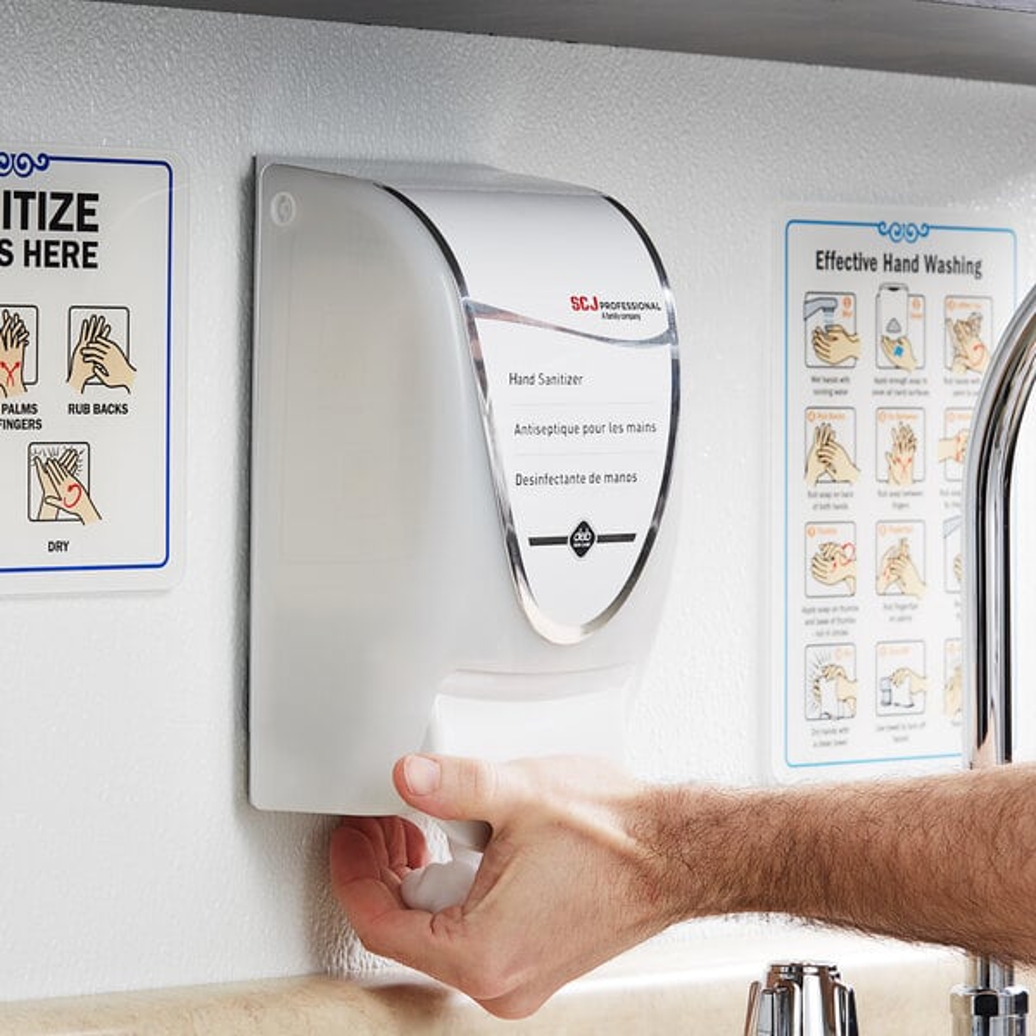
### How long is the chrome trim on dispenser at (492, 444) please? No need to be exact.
Best guess, 15 cm.

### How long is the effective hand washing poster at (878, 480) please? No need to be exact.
Best guess, 23 cm.

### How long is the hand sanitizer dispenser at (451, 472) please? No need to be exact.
Best guess, 23 cm.

